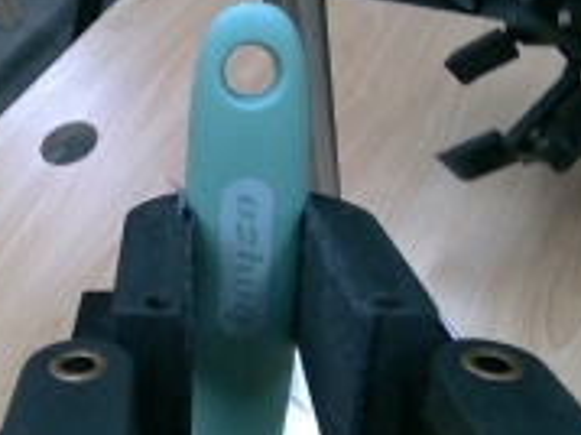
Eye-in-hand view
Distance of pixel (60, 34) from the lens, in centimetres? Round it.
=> Somewhere near 171 centimetres.
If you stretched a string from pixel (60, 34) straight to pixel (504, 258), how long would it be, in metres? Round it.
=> About 1.52 metres, straight-line.
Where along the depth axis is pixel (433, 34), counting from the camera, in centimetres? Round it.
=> About 59 centimetres.
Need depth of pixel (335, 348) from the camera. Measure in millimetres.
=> Roughly 87 millimetres from the viewpoint.
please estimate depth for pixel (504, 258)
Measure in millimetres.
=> About 454 millimetres from the camera.
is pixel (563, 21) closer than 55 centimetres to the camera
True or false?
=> True.
